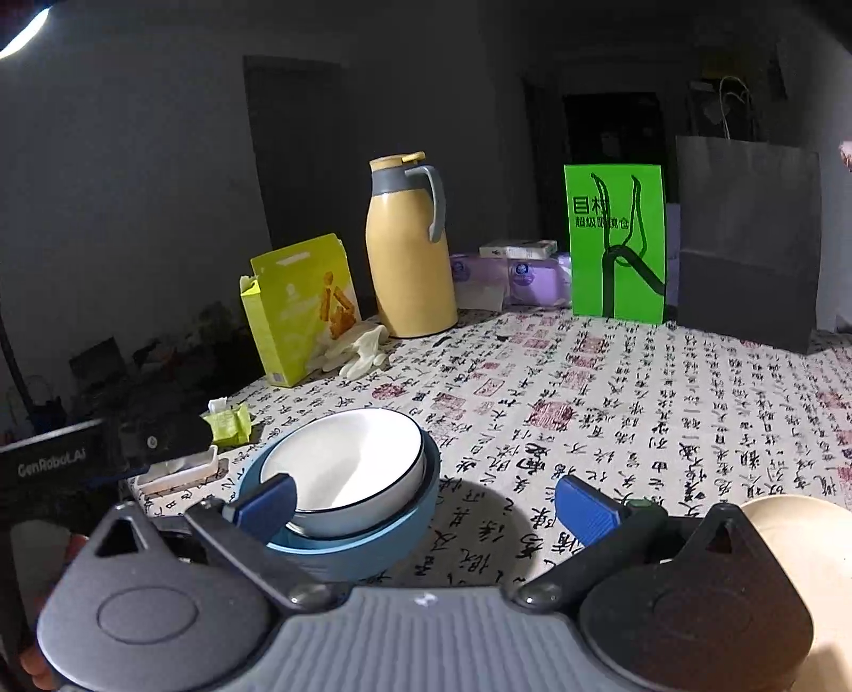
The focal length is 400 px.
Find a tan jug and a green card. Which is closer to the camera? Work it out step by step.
Tan jug: at (406, 239), depth: about 61.6 cm
Green card: at (616, 203), depth: about 56.0 cm
Compare the depths: 56.0 < 61.6
Closer to the camera: green card
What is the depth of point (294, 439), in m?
0.301
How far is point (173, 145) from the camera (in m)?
1.815
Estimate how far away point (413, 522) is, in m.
0.238
